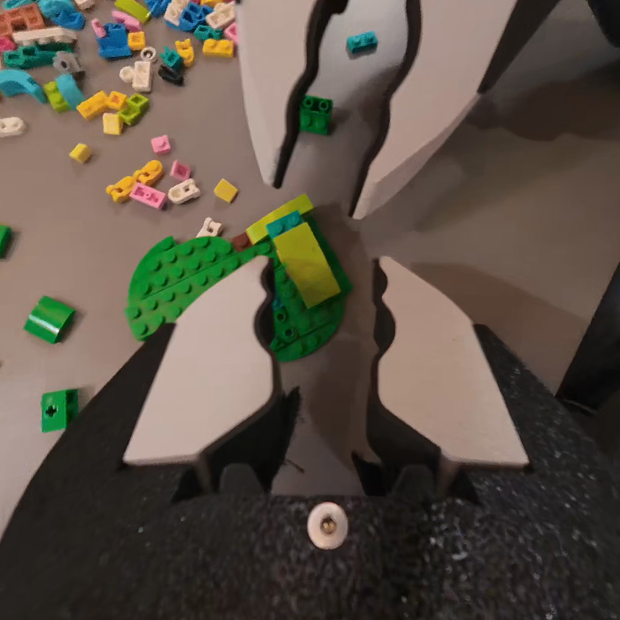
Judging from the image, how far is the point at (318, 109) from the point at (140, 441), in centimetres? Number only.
17
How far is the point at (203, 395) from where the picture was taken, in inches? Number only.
3
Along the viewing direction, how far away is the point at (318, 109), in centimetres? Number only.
17
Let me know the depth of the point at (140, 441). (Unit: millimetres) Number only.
67
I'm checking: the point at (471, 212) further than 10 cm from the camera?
yes
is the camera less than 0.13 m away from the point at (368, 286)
no
